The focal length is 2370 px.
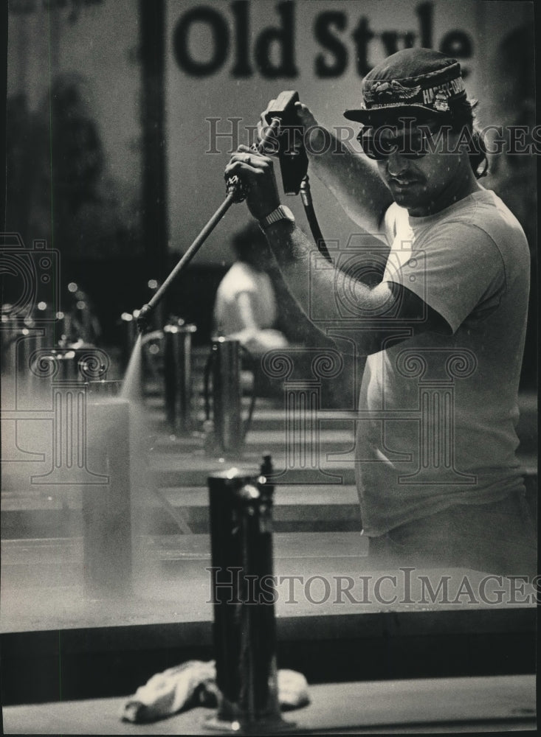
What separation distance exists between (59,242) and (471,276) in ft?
3.29

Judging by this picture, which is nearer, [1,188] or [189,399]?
[1,188]

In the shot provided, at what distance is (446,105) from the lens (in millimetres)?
5274

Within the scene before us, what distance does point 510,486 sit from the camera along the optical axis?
548cm

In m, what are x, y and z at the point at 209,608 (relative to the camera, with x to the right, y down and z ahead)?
(-0.14, 0.55, 5.42)

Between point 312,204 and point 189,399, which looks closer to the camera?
point 312,204

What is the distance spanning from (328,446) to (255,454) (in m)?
0.32

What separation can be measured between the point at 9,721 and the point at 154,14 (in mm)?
1655

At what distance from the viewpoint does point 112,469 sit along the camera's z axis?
553 centimetres

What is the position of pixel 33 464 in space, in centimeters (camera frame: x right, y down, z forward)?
(-56, 23, 560)

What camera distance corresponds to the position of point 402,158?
5293mm

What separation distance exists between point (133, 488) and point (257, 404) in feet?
1.48

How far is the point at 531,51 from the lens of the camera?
5.48 meters

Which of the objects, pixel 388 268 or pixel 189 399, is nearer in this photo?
pixel 388 268

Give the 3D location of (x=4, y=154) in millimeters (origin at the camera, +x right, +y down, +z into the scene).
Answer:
(-612, -493, 5447)

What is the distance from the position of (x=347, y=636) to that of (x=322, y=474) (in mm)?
377

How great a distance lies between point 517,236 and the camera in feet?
17.4

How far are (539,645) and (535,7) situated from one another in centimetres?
149

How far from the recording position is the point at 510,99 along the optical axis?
17.8 ft

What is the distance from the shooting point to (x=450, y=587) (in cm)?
550

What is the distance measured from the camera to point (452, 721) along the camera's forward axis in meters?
5.37
